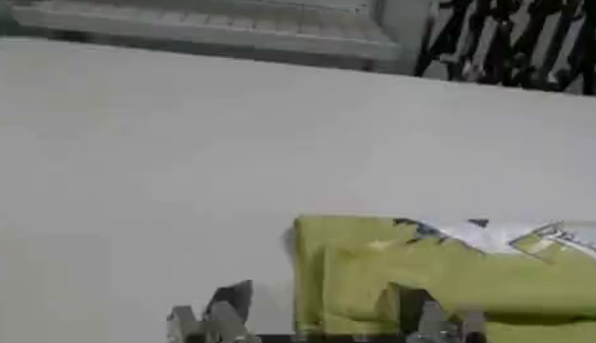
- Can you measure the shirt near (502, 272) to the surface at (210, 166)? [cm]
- 21.9cm
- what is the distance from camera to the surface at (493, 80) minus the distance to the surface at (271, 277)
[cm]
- 88.4cm
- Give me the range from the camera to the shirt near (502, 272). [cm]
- 25.9cm
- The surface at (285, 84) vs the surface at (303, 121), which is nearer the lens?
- the surface at (303, 121)
